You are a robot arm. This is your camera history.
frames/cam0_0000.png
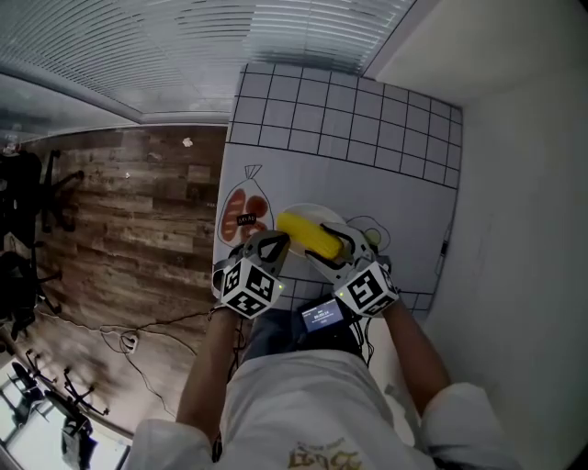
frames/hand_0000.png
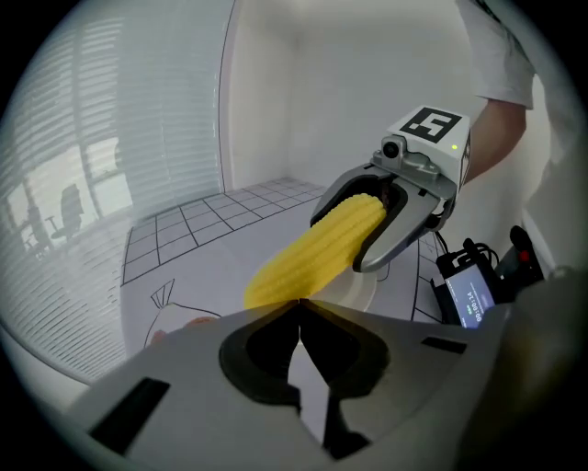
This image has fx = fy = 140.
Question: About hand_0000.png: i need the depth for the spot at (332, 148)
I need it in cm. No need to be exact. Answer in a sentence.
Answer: Judging by eye, the spot at (332, 148) is 43 centimetres from the camera.

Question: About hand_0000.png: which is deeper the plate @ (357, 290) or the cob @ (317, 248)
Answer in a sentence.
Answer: Seen from the camera, of the plate @ (357, 290) and the cob @ (317, 248) the further one is the plate.

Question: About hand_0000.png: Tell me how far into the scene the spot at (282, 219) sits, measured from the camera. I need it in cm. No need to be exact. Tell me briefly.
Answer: The depth of the spot at (282, 219) is 29 centimetres.

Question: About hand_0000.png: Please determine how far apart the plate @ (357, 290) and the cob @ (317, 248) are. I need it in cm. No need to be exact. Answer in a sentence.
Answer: In the real scene, the plate @ (357, 290) and the cob @ (317, 248) are separated by 10 centimetres, point to point.

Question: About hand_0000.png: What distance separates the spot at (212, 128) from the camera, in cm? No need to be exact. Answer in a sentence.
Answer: The camera sees the spot at (212, 128) at a depth of 30 centimetres.

